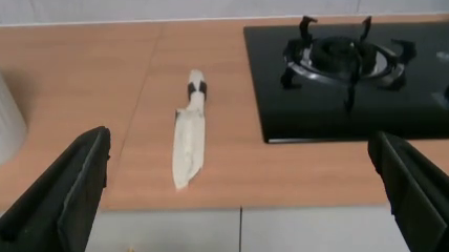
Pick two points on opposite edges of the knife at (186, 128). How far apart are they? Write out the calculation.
Real span: about 4.4 cm
Opposite edges: (174, 128), (205, 130)
Span in the image = sqrt((205 - 174)^2 + (130 - 128)^2) = 31 px
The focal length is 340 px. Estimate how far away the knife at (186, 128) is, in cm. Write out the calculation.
Depth = focal length * real span / span in the image = 340 * 4.4 / 31 = 48.3 cm
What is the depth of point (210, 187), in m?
0.419
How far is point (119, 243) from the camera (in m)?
0.472
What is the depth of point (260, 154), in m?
0.464
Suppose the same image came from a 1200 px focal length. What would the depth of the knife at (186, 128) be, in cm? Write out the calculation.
Depth = focal length * real span / span in the image = 1200 * 4.4 / 31 = 170.3 cm
